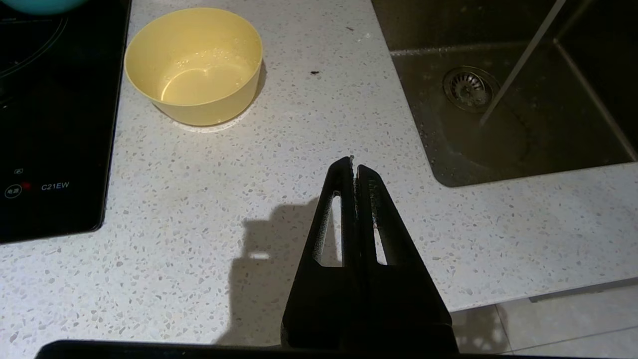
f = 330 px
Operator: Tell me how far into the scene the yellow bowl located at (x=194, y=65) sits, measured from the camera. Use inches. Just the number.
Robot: 13.7
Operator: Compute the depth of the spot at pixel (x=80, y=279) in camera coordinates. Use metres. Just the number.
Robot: 0.253
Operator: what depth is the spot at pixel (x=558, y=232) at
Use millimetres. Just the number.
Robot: 289
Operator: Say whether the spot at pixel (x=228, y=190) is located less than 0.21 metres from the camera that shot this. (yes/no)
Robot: no
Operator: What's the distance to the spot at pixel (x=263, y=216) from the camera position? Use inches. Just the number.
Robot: 11.2
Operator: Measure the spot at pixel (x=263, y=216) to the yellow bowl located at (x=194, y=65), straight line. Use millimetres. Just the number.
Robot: 189
